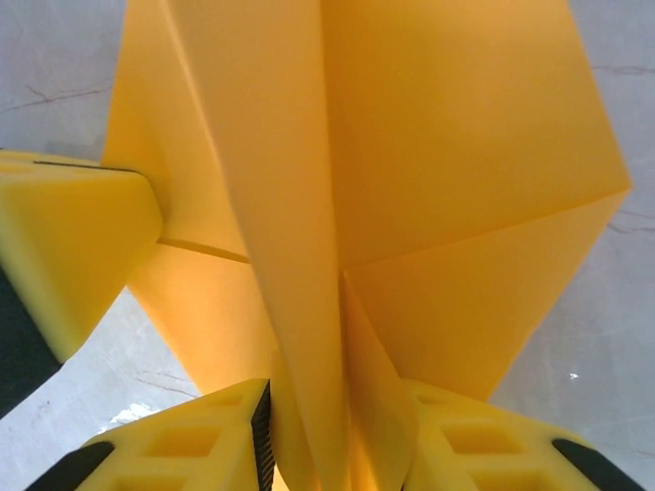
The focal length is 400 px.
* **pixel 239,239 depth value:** 9.4 centimetres
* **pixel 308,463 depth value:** 8.2 centimetres
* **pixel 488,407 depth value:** 7.3 centimetres
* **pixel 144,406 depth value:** 12.4 centimetres
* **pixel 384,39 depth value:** 7.7 centimetres
